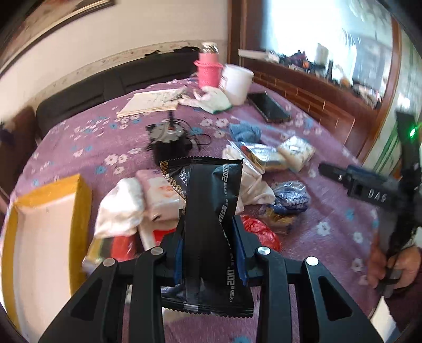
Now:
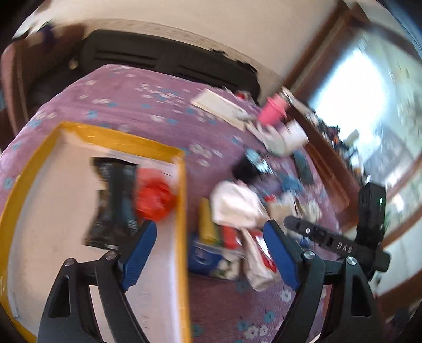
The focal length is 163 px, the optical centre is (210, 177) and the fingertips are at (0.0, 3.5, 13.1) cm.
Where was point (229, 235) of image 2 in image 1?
[121, 245]
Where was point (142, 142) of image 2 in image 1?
[58, 186]
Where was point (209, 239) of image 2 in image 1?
[91, 259]
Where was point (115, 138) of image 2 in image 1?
[41, 193]
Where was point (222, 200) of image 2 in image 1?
[101, 209]
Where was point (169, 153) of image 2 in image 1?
[73, 183]
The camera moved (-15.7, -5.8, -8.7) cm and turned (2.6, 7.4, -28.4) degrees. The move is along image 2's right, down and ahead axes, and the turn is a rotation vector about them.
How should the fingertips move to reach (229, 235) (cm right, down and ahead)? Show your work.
Same point in image 1: (121, 245)
Lens distortion: too large to triangulate
Depth by eye ≈ 20.0 cm
Right of the camera ≈ 2.5 cm
Down from the camera ≈ 7.5 cm
Offset = (right, down, depth) - fingertips = (2.5, 7.5, 20.0) - (0.0, 3.5, 13.1) = (2.5, 4.0, 6.9) cm
Between the fingers? no
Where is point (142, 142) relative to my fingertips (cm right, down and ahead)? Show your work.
Same point in image 1: (58, 186)
Lens distortion: too large to triangulate
Depth by eye ≈ 23.0 cm
Right of the camera ≈ -10.5 cm
Down from the camera ≈ -5.3 cm
Offset = (right, down, depth) - fingertips = (-10.5, -5.3, 23.0) - (0.0, 3.5, 13.1) = (-10.5, -8.8, 9.9) cm
Between the fingers? no
